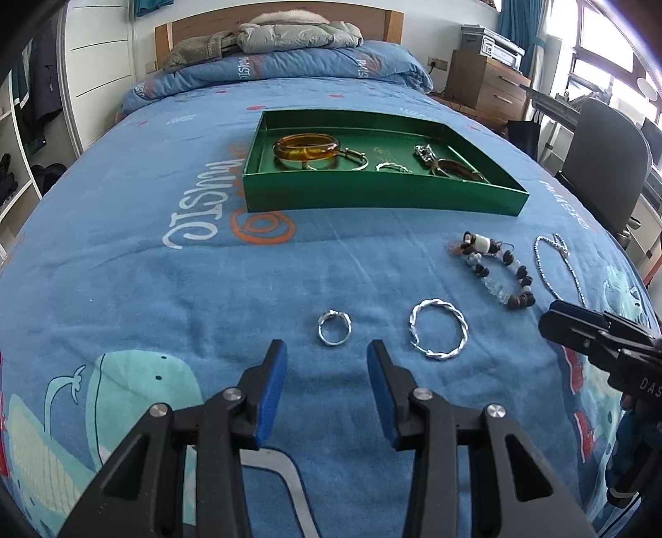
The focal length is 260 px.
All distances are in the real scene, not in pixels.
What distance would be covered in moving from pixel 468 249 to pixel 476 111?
5.634ft

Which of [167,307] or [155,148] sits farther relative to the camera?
[155,148]

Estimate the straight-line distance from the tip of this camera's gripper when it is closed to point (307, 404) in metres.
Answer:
0.033

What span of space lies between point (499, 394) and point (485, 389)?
0.012 m

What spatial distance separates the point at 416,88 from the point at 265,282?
1.405 meters

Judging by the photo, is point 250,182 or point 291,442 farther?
point 250,182

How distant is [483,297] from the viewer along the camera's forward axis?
0.513 ft

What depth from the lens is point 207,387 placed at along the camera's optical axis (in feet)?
0.378

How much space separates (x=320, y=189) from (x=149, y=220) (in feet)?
0.527

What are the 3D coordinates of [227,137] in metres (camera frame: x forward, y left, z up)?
(0.316, 0.150, 0.212)

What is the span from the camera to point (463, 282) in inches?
6.44

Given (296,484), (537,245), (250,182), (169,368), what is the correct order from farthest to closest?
(537,245), (250,182), (169,368), (296,484)

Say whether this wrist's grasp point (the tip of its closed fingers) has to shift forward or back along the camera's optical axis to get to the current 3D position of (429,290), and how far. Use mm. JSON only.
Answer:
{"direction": "forward", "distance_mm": 28}

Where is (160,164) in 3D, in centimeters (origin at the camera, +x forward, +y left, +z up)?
(26.8, 23.0, 15.8)

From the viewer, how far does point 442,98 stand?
1219 millimetres

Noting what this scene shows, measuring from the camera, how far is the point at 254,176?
17.3 centimetres

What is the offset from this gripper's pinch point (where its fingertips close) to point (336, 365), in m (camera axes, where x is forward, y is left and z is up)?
(-0.002, -0.005, -0.011)

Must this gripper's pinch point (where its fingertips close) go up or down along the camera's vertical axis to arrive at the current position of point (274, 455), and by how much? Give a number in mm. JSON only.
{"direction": "down", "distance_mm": 50}

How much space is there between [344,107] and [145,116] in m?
0.673

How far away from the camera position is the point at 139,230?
0.593 feet

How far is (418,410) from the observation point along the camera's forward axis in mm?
71

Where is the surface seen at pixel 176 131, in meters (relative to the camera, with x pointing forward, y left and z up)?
(0.364, 0.291, 0.284)

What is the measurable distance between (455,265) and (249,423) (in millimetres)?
169

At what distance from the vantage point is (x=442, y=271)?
0.169 meters

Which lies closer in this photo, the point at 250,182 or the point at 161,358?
the point at 161,358

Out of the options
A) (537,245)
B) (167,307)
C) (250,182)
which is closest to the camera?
(167,307)

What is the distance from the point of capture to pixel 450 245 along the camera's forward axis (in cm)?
18.5
